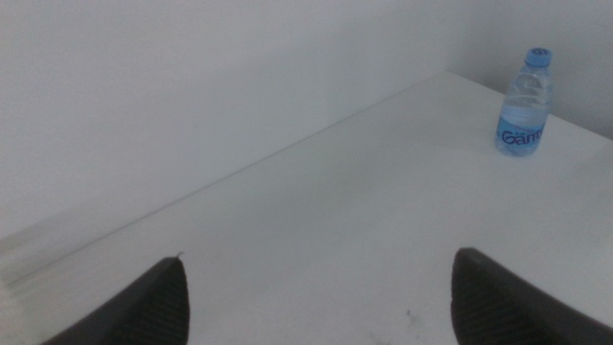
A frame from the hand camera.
Q: Along its longest axis, how long is the bottle at <527, 104> in meters?
A: Best guess, 0.163m.
Q: Estimate the camera's range to the bottle at <527, 104>. Give it in meters.
A: It's roughly 0.616m from the lens.
